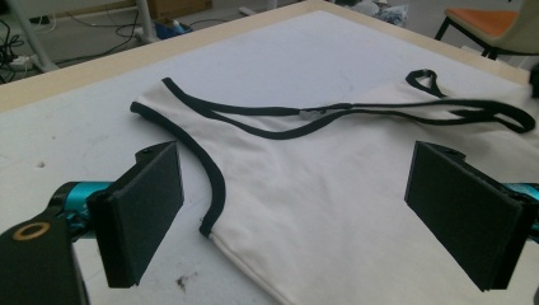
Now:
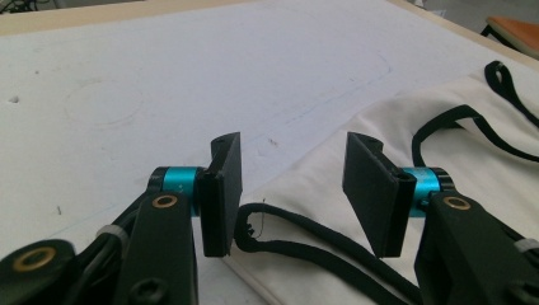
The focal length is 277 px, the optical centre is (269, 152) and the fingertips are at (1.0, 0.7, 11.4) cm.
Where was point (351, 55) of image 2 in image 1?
[317, 78]
